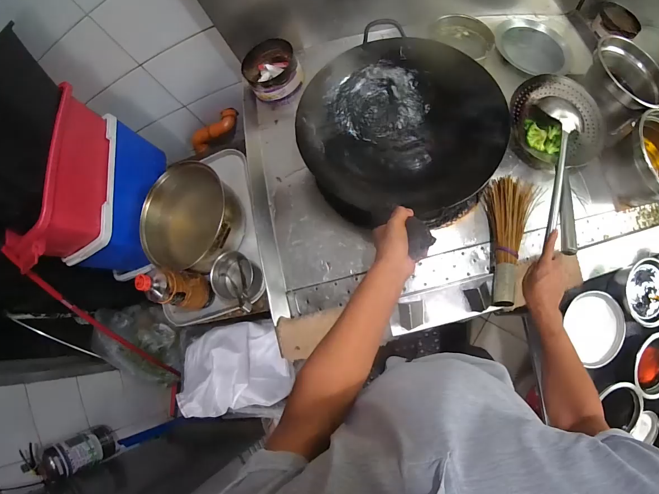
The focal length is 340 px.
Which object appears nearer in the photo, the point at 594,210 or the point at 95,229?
the point at 594,210

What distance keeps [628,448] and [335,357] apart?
36.6 cm

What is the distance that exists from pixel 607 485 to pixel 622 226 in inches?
30.90

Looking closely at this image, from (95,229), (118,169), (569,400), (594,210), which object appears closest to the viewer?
(569,400)

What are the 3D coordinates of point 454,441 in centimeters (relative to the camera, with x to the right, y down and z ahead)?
(10.2, 17.0, 24.8)

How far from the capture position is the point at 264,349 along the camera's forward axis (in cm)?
125.5

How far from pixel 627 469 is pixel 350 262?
69.4 centimetres

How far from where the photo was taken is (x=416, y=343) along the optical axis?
1.309 metres

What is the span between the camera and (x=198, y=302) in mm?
806

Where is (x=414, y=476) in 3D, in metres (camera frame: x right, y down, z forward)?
(0.058, 0.176, 0.214)

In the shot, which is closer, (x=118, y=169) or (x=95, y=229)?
(x=95, y=229)

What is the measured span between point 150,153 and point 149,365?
3.027 ft

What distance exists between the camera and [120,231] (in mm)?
843

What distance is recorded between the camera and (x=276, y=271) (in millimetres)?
826

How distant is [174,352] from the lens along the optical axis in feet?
4.491

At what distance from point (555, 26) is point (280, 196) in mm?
1004

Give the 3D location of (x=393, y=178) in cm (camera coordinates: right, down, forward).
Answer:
(13.7, -14.9, 72.9)

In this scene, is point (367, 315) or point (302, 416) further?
point (367, 315)

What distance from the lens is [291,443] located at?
34.0 centimetres

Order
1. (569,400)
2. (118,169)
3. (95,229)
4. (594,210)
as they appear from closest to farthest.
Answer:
(569,400), (594,210), (95,229), (118,169)

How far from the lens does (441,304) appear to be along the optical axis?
0.708 m

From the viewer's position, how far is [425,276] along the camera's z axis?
0.757 m

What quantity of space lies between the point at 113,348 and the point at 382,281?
1354 millimetres
